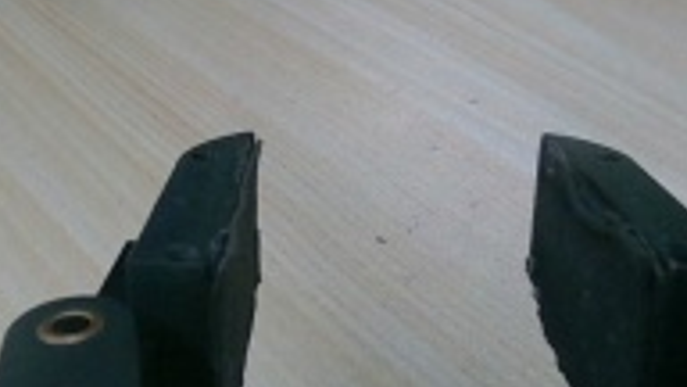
Given the point at (x=488, y=91) and the point at (x=241, y=352), return the one farther from the camera.

the point at (x=488, y=91)

Depth of the point at (x=87, y=256) from the viewer? [cm] Roughly is fine.

19 centimeters

Find the depth of the point at (x=270, y=231). [cm] Roughly is fine.

18 centimeters

